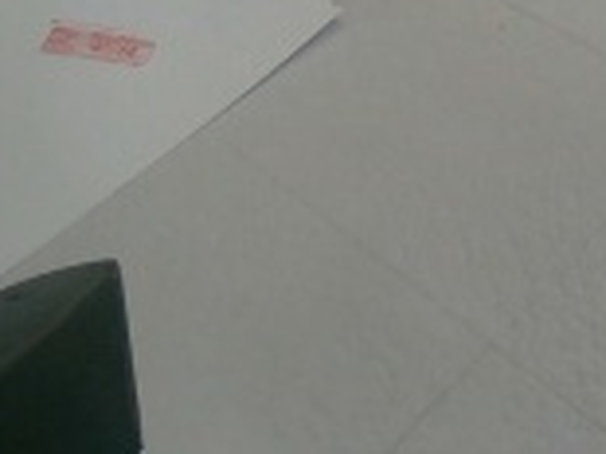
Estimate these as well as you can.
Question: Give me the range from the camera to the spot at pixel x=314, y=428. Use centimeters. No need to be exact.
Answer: 19 cm

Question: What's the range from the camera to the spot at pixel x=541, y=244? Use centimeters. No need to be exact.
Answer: 20 cm

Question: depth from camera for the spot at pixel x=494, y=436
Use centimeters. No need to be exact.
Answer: 18 cm

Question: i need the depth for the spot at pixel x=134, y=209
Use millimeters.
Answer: 238 mm

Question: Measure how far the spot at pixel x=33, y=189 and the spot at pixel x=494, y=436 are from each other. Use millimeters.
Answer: 143 mm

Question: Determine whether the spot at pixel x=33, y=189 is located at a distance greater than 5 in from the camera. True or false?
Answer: True

